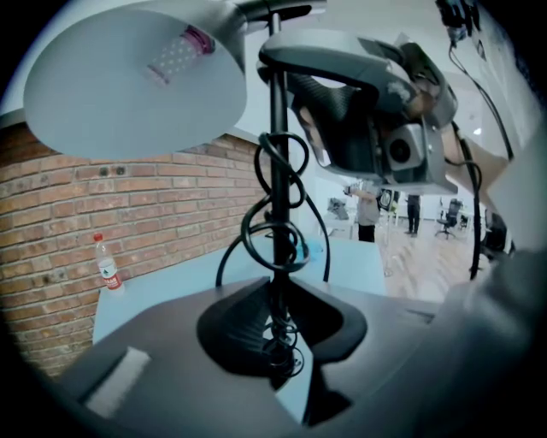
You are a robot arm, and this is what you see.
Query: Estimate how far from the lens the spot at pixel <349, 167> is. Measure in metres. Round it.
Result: Roughly 0.10 m.
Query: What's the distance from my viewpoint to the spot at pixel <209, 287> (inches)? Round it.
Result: Roughly 16 in.
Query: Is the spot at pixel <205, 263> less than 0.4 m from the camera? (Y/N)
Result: N.
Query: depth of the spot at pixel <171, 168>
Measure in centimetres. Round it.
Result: Roughly 47 cm.
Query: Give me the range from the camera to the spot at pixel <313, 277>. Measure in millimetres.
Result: Roughly 456 mm.
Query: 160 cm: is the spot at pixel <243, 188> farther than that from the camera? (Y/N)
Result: N.
